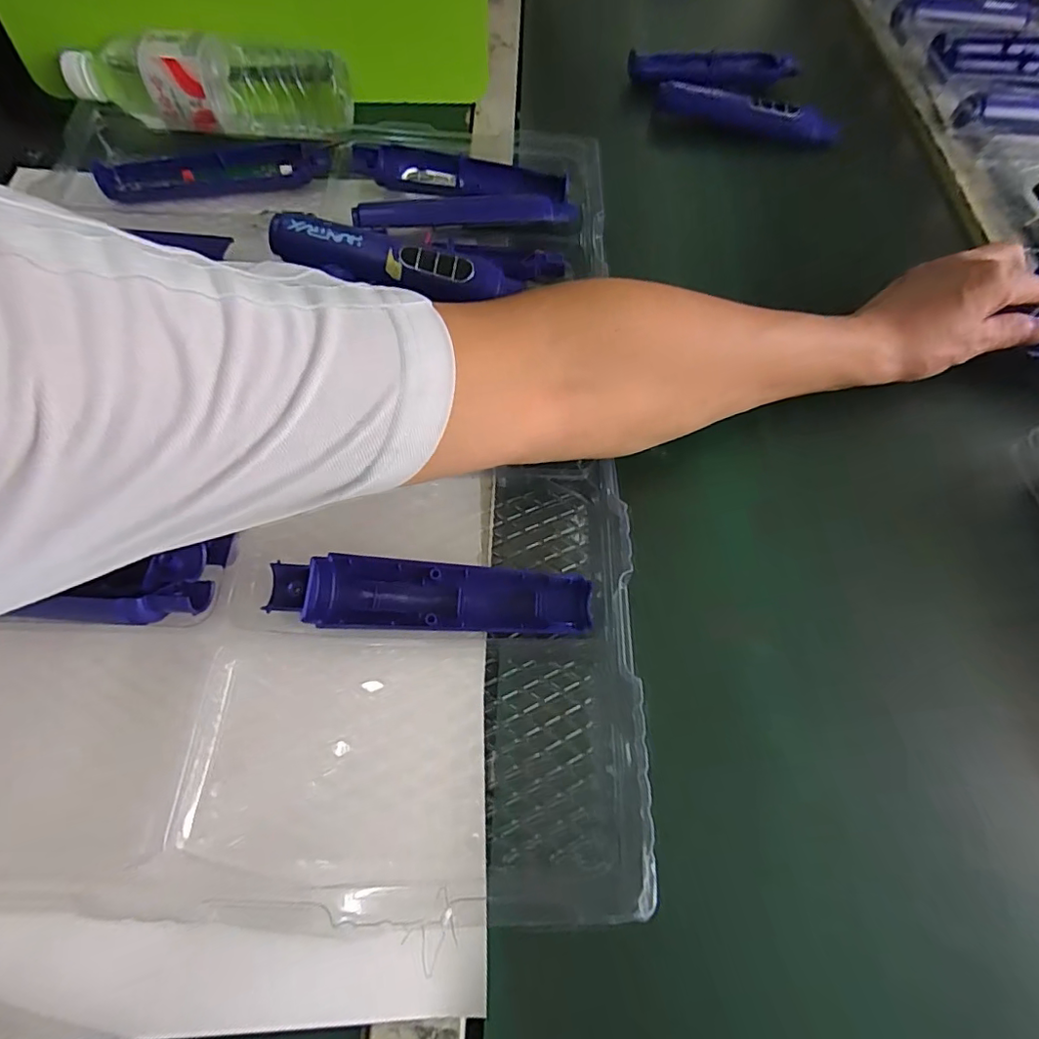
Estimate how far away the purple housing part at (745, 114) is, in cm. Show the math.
Edge pixels: (654, 97), (838, 134)
Physical size ≈ 18.5 cm
Size in the image = √((838 − 654)² + (134 − 97)²) = 188 px
Focal length ≈ 550 px
Depth = focal length × physical size / size in the image = 550 × 18.5 / 188 = 54.1 cm
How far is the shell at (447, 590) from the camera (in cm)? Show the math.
Edge pixels: (272, 588), (589, 603)
Physical size ≈ 17.1 cm
Size in the image = √((589 − 272)² + (603 − 588)²) = 317 px
Depth = focal length × physical size / size in the image = 550 × 17.1 / 317 = 29.7 cm
